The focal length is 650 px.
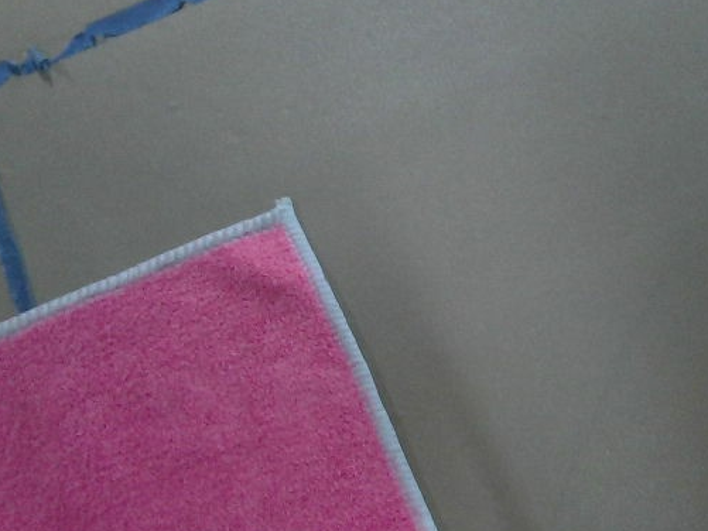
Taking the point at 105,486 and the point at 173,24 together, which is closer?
the point at 105,486

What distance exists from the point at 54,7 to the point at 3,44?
26 millimetres

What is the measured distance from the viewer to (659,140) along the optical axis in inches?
9.90

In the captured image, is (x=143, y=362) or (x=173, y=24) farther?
(x=173, y=24)

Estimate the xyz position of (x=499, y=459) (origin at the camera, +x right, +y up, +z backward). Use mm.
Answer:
(53, -71, -238)

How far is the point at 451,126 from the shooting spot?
25.6cm

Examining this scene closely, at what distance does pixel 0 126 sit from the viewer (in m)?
0.266

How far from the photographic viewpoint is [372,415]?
0.240 m

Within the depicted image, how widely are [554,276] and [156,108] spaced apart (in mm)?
170

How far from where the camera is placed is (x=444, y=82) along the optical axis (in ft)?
0.850

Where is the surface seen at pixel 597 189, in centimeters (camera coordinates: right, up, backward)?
(9.3, 2.9, -25.0)

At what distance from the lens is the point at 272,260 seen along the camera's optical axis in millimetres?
249

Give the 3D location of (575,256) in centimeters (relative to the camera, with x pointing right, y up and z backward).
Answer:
(8.4, 0.3, -24.7)

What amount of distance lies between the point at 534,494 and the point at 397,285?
0.091 metres

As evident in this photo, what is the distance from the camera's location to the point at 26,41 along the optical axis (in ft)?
0.887

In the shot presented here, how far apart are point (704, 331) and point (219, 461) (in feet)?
0.608

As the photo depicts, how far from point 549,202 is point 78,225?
0.184 metres

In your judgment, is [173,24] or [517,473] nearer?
[517,473]

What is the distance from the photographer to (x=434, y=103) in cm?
25.8

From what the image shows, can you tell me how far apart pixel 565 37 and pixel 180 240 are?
171mm

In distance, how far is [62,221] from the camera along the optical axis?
0.259 metres
